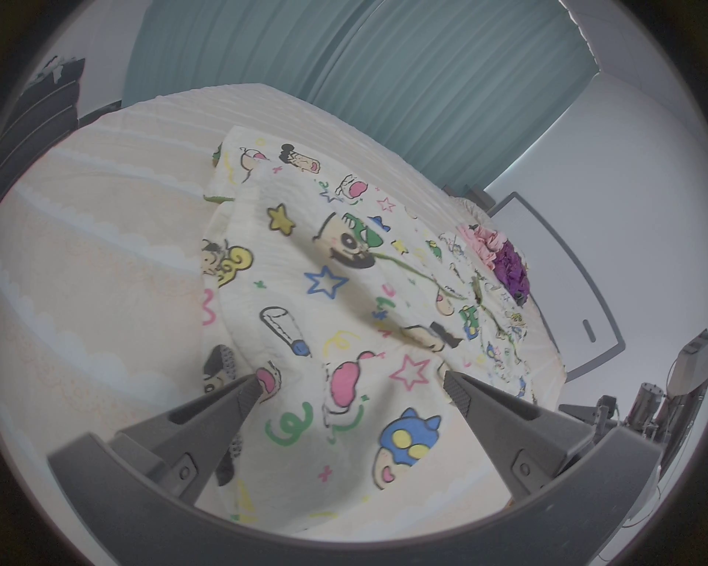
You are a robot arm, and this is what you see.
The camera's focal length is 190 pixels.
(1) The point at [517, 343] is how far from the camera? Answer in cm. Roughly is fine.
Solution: I'd say 31 cm.
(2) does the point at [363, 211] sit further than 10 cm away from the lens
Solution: yes
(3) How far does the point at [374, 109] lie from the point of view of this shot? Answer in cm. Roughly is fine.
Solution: The camera is 104 cm from the point at [374, 109].
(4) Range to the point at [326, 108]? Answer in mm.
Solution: Approximately 1012 mm.
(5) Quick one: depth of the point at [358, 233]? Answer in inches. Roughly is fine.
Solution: I'd say 8 in.
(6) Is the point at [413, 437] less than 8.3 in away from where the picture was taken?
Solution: yes
